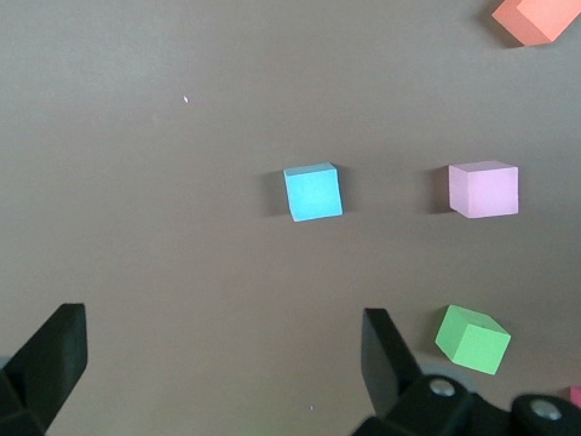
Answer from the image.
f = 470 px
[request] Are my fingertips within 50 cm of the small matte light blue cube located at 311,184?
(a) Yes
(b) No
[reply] (a) Yes
